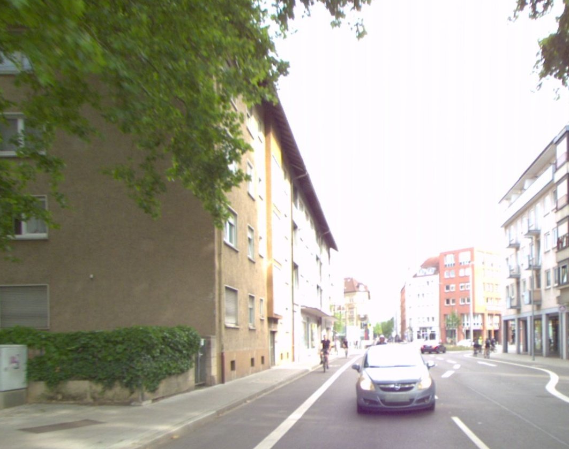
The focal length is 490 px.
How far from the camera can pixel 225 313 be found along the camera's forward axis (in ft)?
57.6

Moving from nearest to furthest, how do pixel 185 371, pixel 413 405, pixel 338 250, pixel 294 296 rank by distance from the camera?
1. pixel 413 405
2. pixel 185 371
3. pixel 294 296
4. pixel 338 250

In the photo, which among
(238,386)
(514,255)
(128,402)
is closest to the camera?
(128,402)

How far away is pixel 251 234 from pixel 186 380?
31.7 feet

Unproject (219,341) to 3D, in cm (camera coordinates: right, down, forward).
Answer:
(-216, 396, 1677)

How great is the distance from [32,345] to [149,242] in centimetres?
619

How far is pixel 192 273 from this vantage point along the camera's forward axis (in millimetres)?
17087

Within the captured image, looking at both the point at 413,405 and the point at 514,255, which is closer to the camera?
the point at 413,405

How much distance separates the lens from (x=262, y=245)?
24339mm

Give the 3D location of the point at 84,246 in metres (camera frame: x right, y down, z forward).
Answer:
(-6.45, 0.93, 17.96)

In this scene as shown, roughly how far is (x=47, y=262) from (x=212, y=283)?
18.2 feet

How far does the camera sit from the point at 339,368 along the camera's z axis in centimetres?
2545

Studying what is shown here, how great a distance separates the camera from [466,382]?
50.3 ft

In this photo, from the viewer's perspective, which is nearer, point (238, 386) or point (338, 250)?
point (238, 386)

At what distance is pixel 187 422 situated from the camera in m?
9.85

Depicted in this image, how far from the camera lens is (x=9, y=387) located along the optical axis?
11253 mm

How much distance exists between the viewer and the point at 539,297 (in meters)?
35.1

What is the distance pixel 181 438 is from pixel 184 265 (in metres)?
8.91

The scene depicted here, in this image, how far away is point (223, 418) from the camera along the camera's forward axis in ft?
35.9

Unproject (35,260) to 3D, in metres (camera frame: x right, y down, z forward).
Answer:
(-8.10, 1.41, 18.20)

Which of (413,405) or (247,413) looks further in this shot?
(247,413)

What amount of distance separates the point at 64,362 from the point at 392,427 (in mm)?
7709

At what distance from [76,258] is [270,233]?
9.54 m
